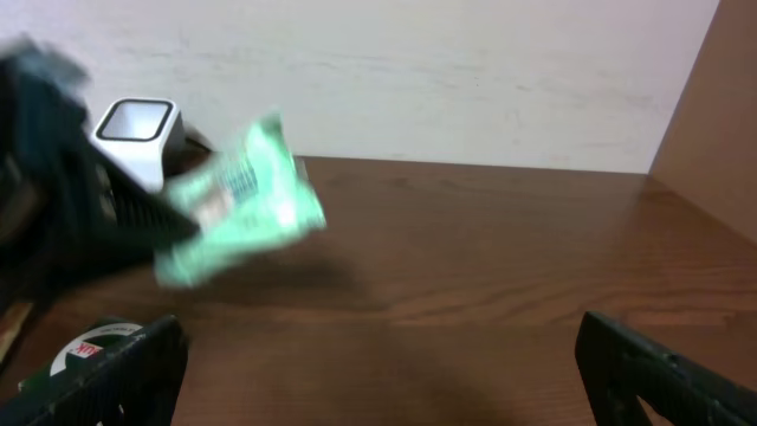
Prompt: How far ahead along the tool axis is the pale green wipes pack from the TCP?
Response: 11.7 cm

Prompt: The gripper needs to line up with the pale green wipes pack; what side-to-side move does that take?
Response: left 6.8 cm

